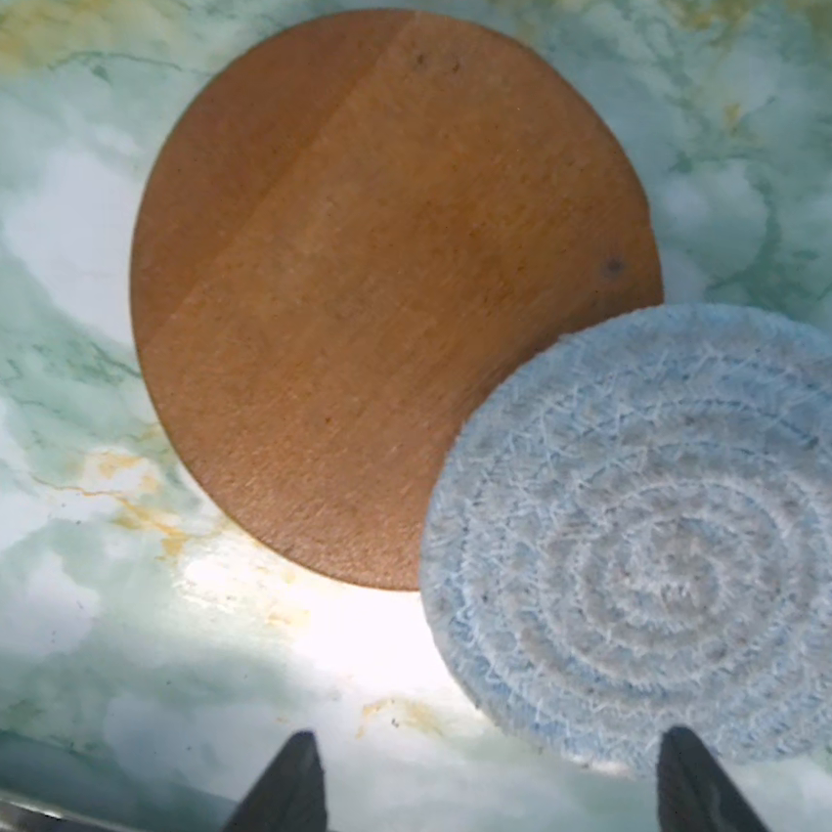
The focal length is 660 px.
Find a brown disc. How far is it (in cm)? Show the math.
Position in the image: (393, 218)
Endpoints: (193, 472), (545, 63)
Size in pixels = √((545 − 193)² + (472 − 63)²) = 540 px
Physical size ≈ 10.7 cm
Distance = focal length × physical size ÷ size in pixels = 660 × 10.7 ÷ 540 = 13.1 cm
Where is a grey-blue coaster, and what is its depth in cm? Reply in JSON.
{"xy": [686, 523], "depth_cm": 13.2}
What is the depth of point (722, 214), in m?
0.130
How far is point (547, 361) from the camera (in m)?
0.123
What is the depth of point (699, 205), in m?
0.130
